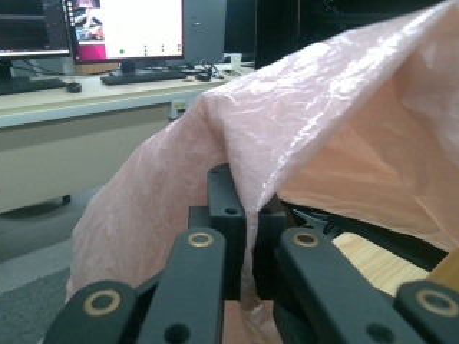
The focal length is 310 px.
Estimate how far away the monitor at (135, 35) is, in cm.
163.8
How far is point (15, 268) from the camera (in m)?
1.381
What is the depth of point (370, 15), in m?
1.177
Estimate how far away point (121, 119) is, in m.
1.358
